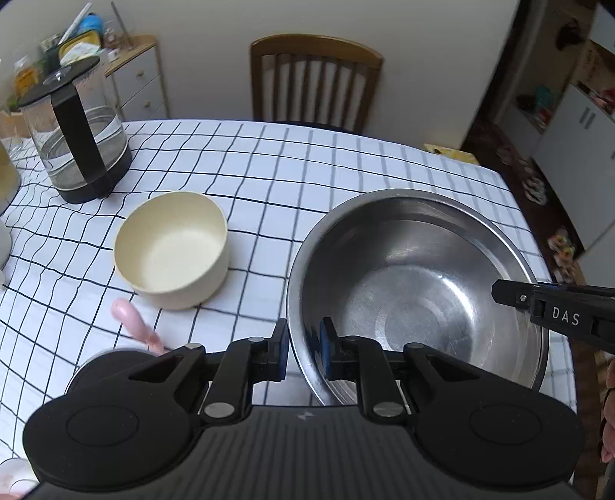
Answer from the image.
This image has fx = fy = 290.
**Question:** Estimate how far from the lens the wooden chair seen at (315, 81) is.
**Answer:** 91.2 centimeters

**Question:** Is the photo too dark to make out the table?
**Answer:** No, the table is lit well enough to see clearly.

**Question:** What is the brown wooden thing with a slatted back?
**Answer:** Chair

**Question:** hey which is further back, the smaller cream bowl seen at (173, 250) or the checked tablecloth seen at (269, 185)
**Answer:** The checked tablecloth

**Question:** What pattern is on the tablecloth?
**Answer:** Checked

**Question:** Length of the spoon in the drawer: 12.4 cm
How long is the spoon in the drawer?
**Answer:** The spoon in the drawer is 12.4 cm long.

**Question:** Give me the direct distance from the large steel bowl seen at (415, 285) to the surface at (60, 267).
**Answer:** 38.6 centimeters

